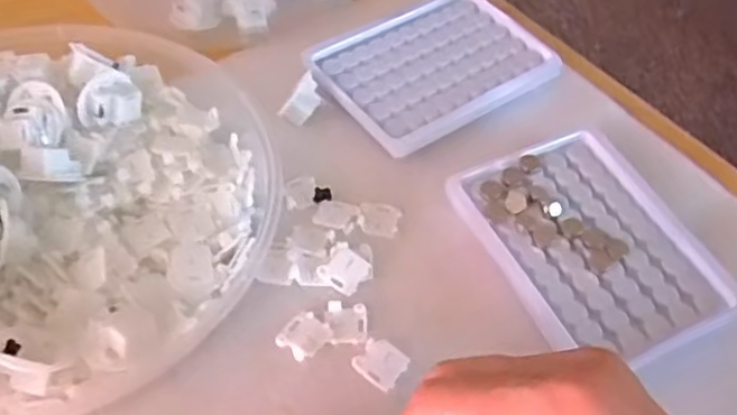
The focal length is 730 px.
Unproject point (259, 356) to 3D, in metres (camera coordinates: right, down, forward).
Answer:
(-0.049, 0.068, 0.336)

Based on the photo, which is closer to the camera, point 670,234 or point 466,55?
point 670,234

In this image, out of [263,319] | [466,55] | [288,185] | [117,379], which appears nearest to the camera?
[117,379]

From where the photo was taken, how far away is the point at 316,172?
1.322 feet

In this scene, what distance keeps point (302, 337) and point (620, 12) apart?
64.10 inches

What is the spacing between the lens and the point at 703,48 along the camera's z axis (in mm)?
1662

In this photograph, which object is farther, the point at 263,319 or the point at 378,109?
the point at 378,109

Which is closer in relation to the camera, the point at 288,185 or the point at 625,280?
the point at 625,280

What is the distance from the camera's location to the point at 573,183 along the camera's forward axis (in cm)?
38.6

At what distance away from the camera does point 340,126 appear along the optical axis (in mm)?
425

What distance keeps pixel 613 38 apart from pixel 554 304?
146.8cm

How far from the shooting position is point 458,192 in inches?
14.86

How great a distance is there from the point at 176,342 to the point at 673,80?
1.52 metres

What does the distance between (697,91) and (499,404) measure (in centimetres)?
156.5

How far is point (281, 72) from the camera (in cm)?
45.2

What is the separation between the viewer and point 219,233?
352mm

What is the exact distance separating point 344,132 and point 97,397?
19.5 centimetres

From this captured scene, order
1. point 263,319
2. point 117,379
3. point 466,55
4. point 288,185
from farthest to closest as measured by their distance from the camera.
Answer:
point 466,55 → point 288,185 → point 263,319 → point 117,379

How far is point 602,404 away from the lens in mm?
192

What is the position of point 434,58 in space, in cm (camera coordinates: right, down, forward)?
(4.1, -9.1, 45.0)

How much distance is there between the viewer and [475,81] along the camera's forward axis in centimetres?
43.6

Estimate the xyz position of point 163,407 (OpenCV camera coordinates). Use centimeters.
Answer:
(-8.9, 8.7, 32.3)

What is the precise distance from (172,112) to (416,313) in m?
0.17
